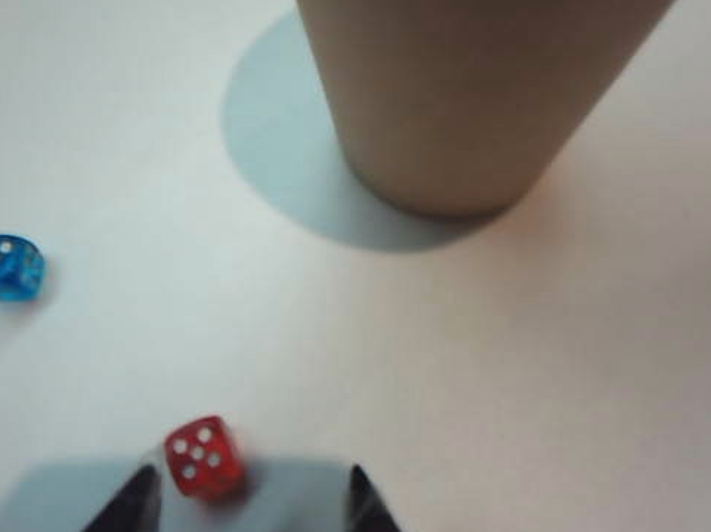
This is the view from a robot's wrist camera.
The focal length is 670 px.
the red die at pixel <203, 457> how wide Answer: around 1.2 cm
What distance separates the red die at pixel <203, 457> from the camera? Answer: around 12.6 cm
What's the depth to the blue die at pixel <5, 265>? Answer: around 14.3 cm
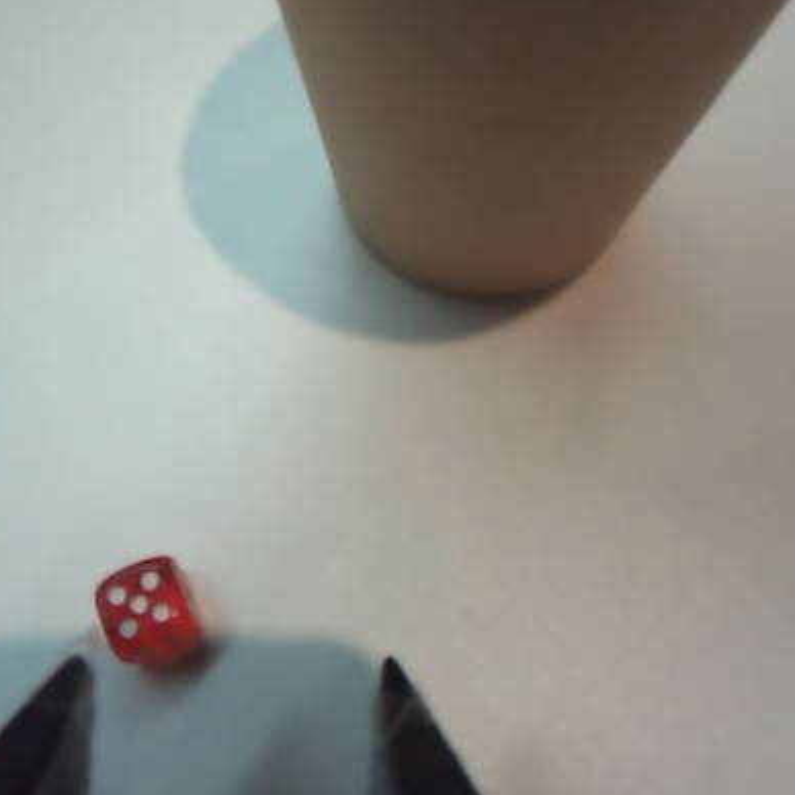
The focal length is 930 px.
What distance separates the red die at pixel <146, 607> from the camera? Answer: around 12.9 cm
